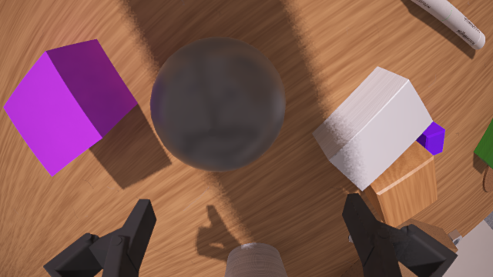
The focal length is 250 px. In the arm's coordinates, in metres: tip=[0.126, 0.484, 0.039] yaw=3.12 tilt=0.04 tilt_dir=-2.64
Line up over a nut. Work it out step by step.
Nut: pixel (455, 236)
Where the gripper would land: (244, 147)
Error right in the picture ≈ 0.280 m
Error up in the picture ≈ -0.148 m
Picture right, in the arm's axes = (cos(yaw), sin(yaw)) = (cos(3.12), sin(3.12)) = (-1.000, 0.022)
Picture up, in the arm's axes = (-sin(yaw), cos(yaw)) = (-0.022, -1.000)
Move = error right × picture right + error up × picture up = 0.280 × (-1.000, 0.022) + (-0.148) × (-0.022, -1.000) = (-0.277, 0.154) m
New position = tip + move = (0.126, 0.484) + (-0.277, 0.154) = (-0.151, 0.638) m
Length of the move = √((-0.277)² + 0.154²) = 0.317 m
Lined up to begin with (within 0.02 m)? 0.317 ≥ 0.02, so no
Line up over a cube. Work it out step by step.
Cube: pixel (68, 102)
Where the gripper would land: (244, 147)
Error right in the picture ≈ -0.085 m
Error up in the picture ≈ 0.055 m
Picture right, in the arm's axes = (cos(yaw), sin(yaw)) = (cos(3.12), sin(3.12)) = (-1.000, 0.022)
Picture up, in the arm's axes = (-sin(yaw), cos(yaw)) = (-0.022, -1.000)
Move = error right × picture right + error up × picture up = -0.085 × (-1.000, 0.022) + 0.055 × (-0.022, -1.000) = (0.084, -0.057) m
New position = tip + move = (0.126, 0.484) + (0.084, -0.057) = (0.210, 0.427) m
Length of the move = √(0.084² + (-0.057)²) = 0.102 m
Lined up to begin with (within 0.02 m)? 0.102 ≥ 0.02, so no
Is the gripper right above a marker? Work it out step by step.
Marker: pixel (454, 21)
Where the gripper would land: (244, 147)
Error right in the picture ≈ 0.148 m
Error up in the picture ≈ 0.099 m
Picture right, in the arm's axes = (cos(yaw), sin(yaw)) = (cos(3.12), sin(3.12)) = (-1.000, 0.022)
Picture up, in the arm's axes = (-sin(yaw), cos(yaw)) = (-0.022, -1.000)
Move = error right × picture right + error up × picture up = 0.148 × (-1.000, 0.022) + 0.099 × (-0.022, -1.000) = (-0.150, -0.096) m
New position = tip + move = (0.126, 0.484) + (-0.150, -0.096) = (-0.024, 0.388) m
Length of the move = √((-0.150)² + (-0.096)²) = 0.178 m
Lined up (within 0.02 m)? 0.178 ≥ 0.02, so no
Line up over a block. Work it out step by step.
Block: pixel (373, 127)
Where the gripper would land: (244, 147)
Error right in the picture ≈ 0.071 m
Error up in the picture ≈ 0.029 m
Picture right, in the arm's axes = (cos(yaw), sin(yaw)) = (cos(3.12), sin(3.12)) = (-1.000, 0.022)
Picture up, in the arm's axes = (-sin(yaw), cos(yaw)) = (-0.022, -1.000)
Move = error right × picture right + error up × picture up = 0.071 × (-1.000, 0.022) + 0.029 × (-0.022, -1.000) = (-0.072, -0.027) m
New position = tip + move = (0.126, 0.484) + (-0.072, -0.027) = (0.054, 0.457) m
Length of the move = √((-0.072)² + (-0.027)²) = 0.077 m
Lined up to begin with (within 0.02 m)? 0.077 ≥ 0.02, so no
